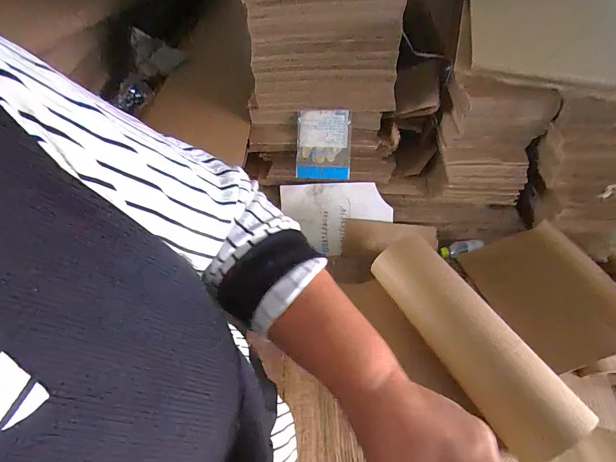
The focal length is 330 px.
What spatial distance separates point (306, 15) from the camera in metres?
0.639

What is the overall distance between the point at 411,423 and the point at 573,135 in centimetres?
79.9

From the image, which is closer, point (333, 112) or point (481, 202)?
point (333, 112)

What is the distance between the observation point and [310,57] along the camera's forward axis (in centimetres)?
69.4

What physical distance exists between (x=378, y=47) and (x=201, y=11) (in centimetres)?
46.9

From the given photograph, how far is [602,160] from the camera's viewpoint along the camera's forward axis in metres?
0.721

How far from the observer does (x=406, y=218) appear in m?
0.935

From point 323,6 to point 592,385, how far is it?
0.934 meters

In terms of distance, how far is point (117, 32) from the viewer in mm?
993

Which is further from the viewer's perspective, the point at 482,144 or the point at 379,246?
the point at 379,246

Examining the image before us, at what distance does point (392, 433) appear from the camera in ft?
0.637

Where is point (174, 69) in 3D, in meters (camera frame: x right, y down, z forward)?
(-0.406, -0.492, 0.989)

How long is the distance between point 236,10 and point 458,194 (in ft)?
2.277

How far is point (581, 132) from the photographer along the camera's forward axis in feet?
2.297

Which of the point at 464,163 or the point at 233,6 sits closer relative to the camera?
the point at 233,6

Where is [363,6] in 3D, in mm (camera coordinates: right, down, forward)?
(103, -418, 604)

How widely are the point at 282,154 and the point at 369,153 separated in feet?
0.773

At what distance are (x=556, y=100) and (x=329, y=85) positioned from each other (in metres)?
0.473

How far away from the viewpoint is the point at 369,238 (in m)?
0.951

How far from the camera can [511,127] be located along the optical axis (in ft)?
2.417

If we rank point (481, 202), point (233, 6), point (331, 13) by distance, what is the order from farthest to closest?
point (481, 202), point (233, 6), point (331, 13)

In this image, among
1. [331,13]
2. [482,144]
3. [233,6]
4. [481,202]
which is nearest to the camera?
[331,13]

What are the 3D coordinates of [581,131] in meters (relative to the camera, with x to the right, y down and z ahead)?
(0.587, -0.214, 0.699)
